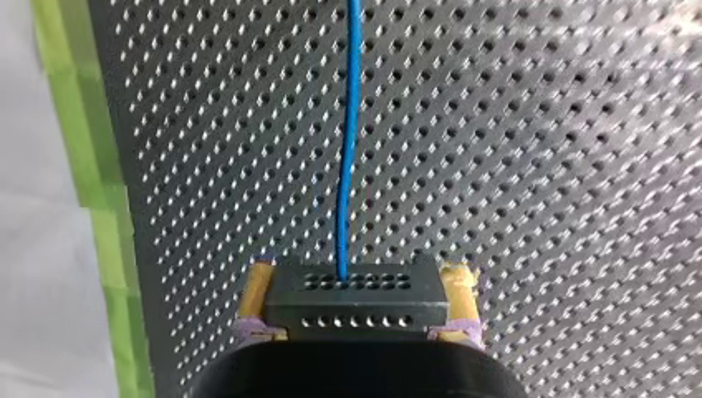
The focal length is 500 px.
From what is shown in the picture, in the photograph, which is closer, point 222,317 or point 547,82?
point 547,82

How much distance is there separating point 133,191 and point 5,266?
195 mm

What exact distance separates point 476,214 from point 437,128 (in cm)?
7.3

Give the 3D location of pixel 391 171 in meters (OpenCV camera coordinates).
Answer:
(0.029, -0.031, 0.378)

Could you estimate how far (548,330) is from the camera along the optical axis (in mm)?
405

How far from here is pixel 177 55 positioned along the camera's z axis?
1.237 feet

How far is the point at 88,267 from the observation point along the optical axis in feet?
1.572

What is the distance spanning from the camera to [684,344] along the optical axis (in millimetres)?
385

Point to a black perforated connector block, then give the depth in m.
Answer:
[356,299], 0.111 m

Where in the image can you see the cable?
(348, 140)

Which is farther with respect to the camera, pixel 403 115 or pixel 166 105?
pixel 166 105

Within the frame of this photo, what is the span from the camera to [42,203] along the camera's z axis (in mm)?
462

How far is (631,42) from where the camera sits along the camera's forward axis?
31.4 cm

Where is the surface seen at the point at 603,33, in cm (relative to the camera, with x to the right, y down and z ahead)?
(15.8, -11.3, 31.6)

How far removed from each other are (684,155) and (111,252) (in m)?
0.470

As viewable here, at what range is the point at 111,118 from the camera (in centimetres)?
41.0

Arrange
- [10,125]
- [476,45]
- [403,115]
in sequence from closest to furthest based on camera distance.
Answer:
[476,45]
[403,115]
[10,125]

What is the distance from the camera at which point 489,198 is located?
1.224ft

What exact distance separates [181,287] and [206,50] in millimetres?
217
